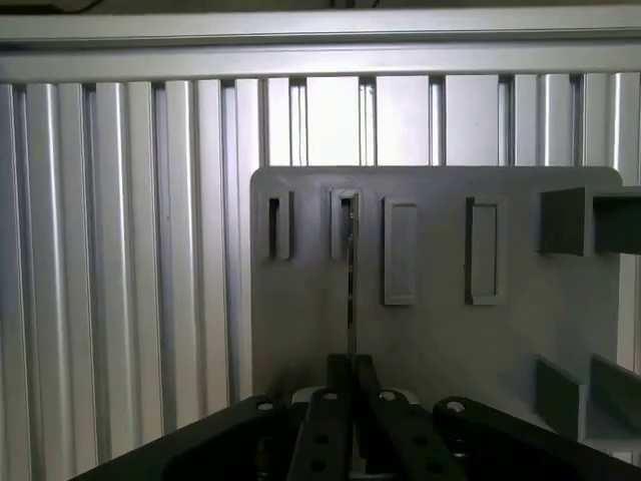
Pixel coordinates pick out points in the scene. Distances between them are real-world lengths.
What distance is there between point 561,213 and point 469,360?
0.301 ft

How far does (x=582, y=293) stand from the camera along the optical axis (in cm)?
22.0

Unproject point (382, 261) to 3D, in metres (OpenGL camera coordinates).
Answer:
(0.034, -0.009, -0.215)

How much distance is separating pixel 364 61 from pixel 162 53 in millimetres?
115

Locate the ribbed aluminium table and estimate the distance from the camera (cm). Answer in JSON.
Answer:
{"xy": [119, 262], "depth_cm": 22.8}

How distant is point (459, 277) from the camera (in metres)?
0.218

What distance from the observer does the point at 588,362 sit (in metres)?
0.221

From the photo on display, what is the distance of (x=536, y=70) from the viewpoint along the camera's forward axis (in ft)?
0.730

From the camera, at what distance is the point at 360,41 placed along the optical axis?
22.6 centimetres

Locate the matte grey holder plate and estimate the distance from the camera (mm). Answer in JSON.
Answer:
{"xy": [290, 330], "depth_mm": 220}

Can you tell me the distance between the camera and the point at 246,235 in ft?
0.743

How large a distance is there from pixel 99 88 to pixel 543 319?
11.21 inches

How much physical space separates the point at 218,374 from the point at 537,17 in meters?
0.273

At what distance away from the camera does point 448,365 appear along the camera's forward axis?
0.221 metres

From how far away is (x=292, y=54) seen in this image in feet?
0.733

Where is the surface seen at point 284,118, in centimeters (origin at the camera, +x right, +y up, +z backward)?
(-2.0, 7.2, -22.5)
